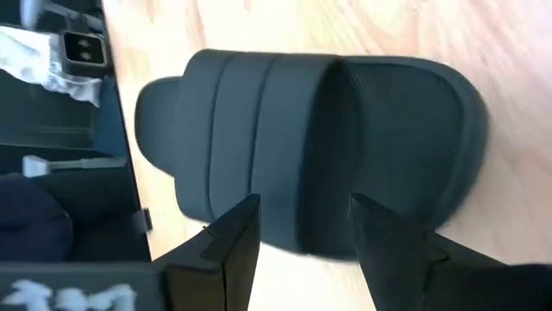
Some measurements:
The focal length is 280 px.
camera depth of the surface at (317, 20) (inches): 6
the surface at (158, 88) camera distance (inches): 9
the surface at (492, 112) depth value (inches): 4
